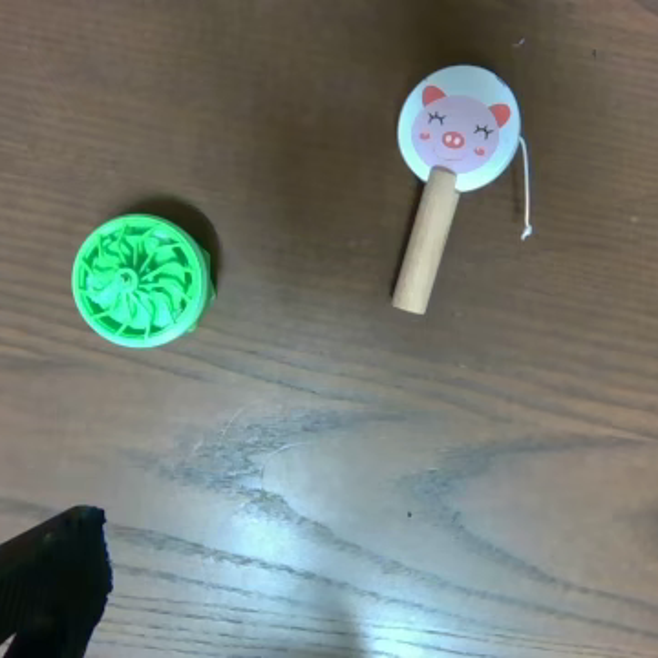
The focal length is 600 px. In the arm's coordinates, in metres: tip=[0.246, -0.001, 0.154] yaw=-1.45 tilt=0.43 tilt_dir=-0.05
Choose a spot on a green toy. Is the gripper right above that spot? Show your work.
Green toy: at (145, 291)
Where the gripper would land: (352, 396)
Error right in the image ≈ -0.080 m
Error up in the image ≈ 0.045 m
Image right, in the arm's axes = (cos(yaw), sin(yaw)) = (cos(-1.45), sin(-1.45)) = (0.121, -0.993)
Image up, in the arm's axes = (-sin(yaw), cos(yaw)) = (0.993, 0.121)
Move = error right × image right + error up × image up = -0.080 × (0.121, -0.993) + 0.045 × (0.993, 0.121) = (0.035, 0.085) m
Goal = tip + move = (0.246, -0.001) + (0.035, 0.085) = (0.281, 0.084) m
Distance to move = √(0.035² + 0.085²) = 0.092 m
Lined up (within 0.02 m)? 0.092 ≥ 0.02, so no
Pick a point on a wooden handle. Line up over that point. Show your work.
Wooden handle: at (441, 194)
Where the gripper would land: (352, 396)
Error right in the image ≈ 0.034 m
Error up in the image ≈ 0.084 m
Image right, in the arm's axes = (cos(yaw), sin(yaw)) = (cos(-1.45), sin(-1.45)) = (0.121, -0.993)
Image up, in the arm's axes = (-sin(yaw), cos(yaw)) = (0.993, 0.121)
Move = error right × image right + error up × image up = 0.034 × (0.121, -0.993) + 0.084 × (0.993, 0.121) = (0.088, -0.024) m
Goal = tip + move = (0.246, -0.001) + (0.088, -0.024) = (0.334, -0.025) m
Distance to move = √(0.088² + (-0.024)²) = 0.091 m
Lined up before moving (within 0.02 m)? 0.091 ≥ 0.02, so no
